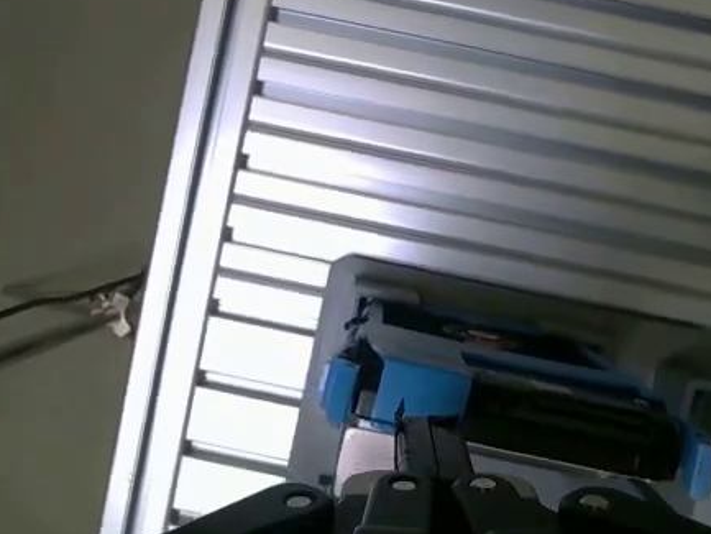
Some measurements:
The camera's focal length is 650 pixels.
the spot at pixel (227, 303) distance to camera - 35.2cm
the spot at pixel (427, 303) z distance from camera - 34.1cm
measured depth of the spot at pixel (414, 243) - 34.3cm
